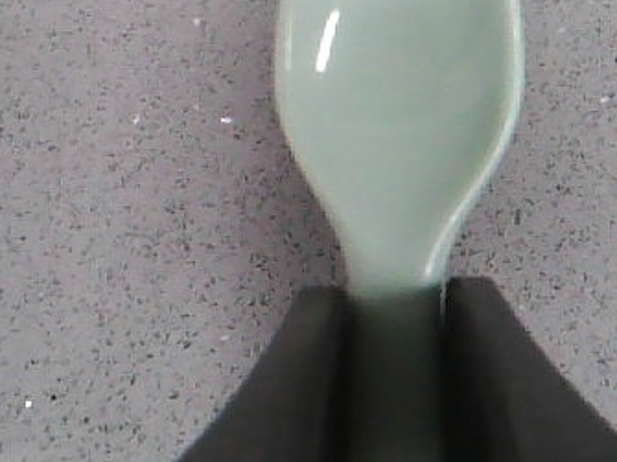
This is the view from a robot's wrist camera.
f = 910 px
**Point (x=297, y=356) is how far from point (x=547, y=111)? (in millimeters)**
~310 millimeters

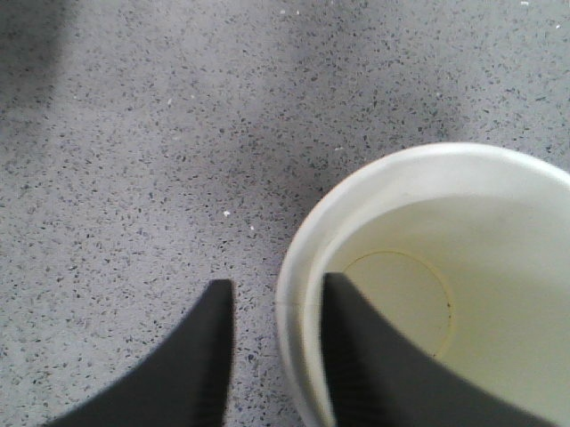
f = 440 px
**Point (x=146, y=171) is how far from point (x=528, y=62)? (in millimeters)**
~232 millimeters

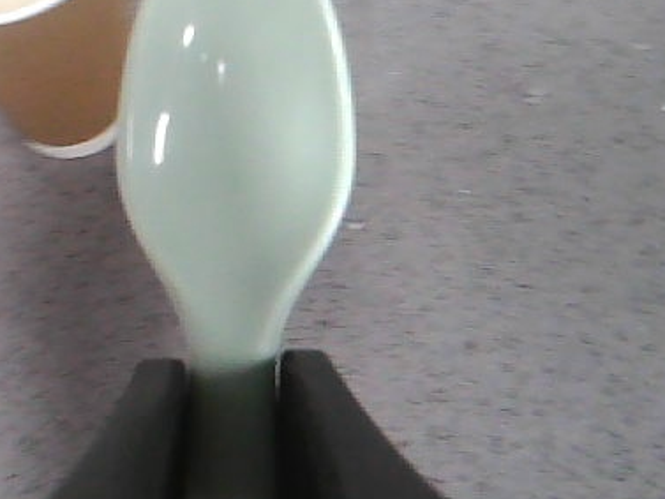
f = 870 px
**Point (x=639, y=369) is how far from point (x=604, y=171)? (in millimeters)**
~86 millimeters

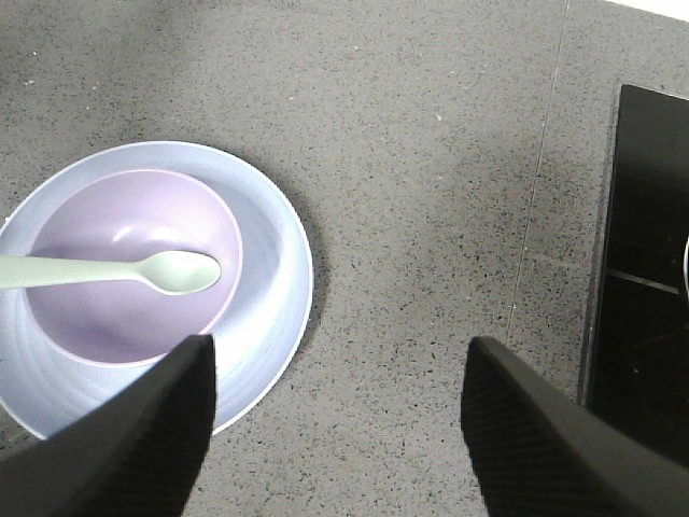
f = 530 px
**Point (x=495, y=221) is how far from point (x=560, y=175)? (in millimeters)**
~75 millimeters

